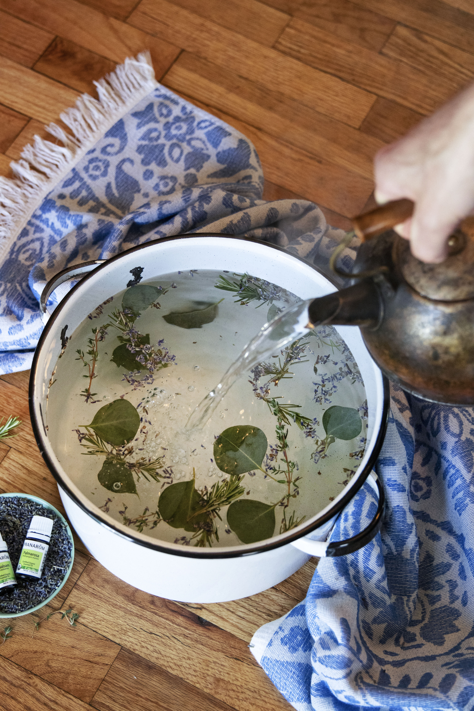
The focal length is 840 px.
- object length the rosemary sprig near <119, 454>: 9.5 cm
- longest side of the rosemary sprig on floor near <63, 614>: 4.4 cm
- the essential oil bottle near <35, 548> - width: 2.4 cm
